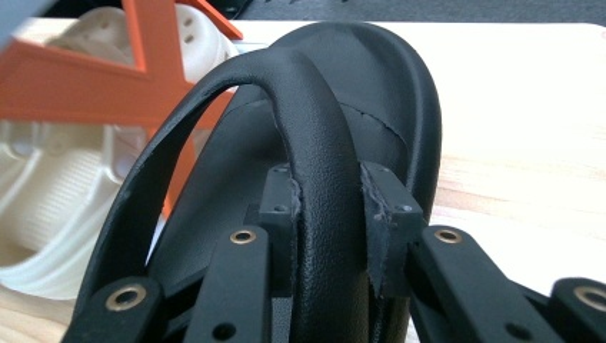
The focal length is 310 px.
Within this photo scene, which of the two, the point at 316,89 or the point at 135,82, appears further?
the point at 135,82

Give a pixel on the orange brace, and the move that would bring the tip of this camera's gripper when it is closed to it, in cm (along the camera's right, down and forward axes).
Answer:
(92, 86), offset (-11.4, -5.1, 4.1)

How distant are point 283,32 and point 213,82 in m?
0.222

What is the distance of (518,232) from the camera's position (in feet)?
0.628

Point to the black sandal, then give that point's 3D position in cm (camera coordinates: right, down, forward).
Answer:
(386,92), at (4.6, -4.3, 16.7)

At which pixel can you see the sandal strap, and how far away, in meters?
(325, 186), 0.088 meters

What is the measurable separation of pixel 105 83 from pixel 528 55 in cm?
31.3

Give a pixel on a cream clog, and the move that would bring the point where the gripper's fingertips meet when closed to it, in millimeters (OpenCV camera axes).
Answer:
[57, 172], offset (-193, -8, 120)

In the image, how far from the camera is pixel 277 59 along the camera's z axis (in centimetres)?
12.7

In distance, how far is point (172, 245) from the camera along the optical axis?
0.167 meters

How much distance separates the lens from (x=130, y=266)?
166 mm

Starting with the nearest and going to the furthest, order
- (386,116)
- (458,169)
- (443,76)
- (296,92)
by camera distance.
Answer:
1. (296,92)
2. (386,116)
3. (458,169)
4. (443,76)

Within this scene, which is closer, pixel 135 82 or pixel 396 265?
pixel 396 265

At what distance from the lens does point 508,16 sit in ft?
3.788

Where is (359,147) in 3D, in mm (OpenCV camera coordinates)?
(29, -12, 157)

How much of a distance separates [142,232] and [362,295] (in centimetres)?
13.6

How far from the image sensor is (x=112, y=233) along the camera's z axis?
160 mm

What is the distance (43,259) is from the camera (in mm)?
181

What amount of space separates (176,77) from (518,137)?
0.243 meters

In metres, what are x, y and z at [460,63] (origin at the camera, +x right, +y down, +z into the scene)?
(0.140, -0.095, 0.270)

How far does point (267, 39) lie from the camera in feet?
1.106
